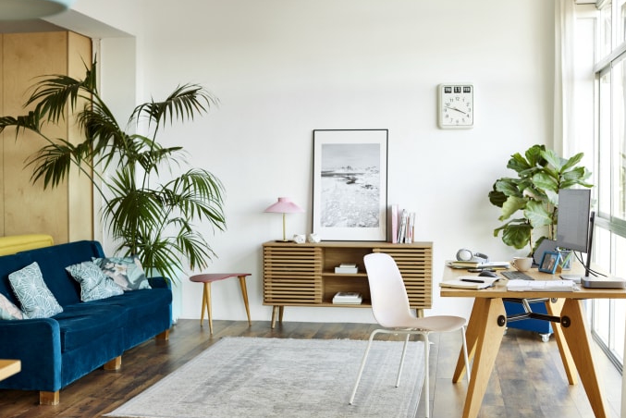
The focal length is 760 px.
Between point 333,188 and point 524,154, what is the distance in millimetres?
1741

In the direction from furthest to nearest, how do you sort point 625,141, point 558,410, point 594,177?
point 594,177, point 625,141, point 558,410

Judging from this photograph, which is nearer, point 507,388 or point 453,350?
point 507,388

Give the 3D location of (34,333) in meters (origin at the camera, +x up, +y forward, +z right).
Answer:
(-0.74, 4.50, -1.65)

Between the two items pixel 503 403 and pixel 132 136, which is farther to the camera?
pixel 132 136

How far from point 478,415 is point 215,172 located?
3898mm

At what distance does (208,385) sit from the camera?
4.92 m

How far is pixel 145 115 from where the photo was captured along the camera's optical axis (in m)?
7.31

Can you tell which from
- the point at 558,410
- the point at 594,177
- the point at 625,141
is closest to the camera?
the point at 558,410

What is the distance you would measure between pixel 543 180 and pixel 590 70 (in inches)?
44.8

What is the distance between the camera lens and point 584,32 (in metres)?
6.58

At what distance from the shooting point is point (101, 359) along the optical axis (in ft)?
16.6

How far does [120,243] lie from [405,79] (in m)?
3.09

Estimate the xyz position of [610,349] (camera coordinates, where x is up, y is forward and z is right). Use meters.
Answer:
(-1.06, 5.74, 2.24)

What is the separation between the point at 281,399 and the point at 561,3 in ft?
13.8

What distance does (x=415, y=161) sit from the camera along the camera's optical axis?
7.01 m

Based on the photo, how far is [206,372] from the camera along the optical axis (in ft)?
17.2

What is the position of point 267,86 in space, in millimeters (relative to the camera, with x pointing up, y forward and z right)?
(1166, 7242, -431)

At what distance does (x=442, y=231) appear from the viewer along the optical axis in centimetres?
697

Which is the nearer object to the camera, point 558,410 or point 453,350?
point 558,410

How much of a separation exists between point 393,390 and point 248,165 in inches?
125

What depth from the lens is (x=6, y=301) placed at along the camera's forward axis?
4.65 meters

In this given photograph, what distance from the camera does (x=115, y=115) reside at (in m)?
7.30
